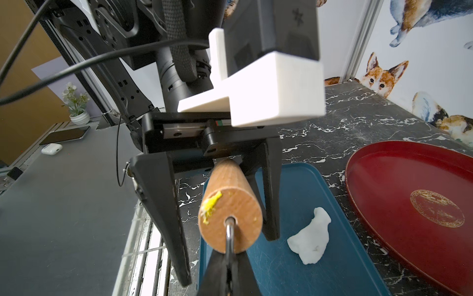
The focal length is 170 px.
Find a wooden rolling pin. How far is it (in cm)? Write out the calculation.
Pixel: (229, 199)
Edges: (198, 223), (254, 195)
Size in the image = sqrt((254 - 198)**2 + (223 - 195)**2) = 63 px
Physical size ~ 3.0 cm
Distance = focal length * physical size / size in the image = 170 * 3.0 / 63 = 8.1 cm
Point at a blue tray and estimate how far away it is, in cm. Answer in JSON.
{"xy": [344, 273], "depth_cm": 25.7}
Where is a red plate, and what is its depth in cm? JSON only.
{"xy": [409, 181], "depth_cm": 35.3}
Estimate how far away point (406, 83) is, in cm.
53.3
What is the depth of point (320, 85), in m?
0.07
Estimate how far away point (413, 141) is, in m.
0.43
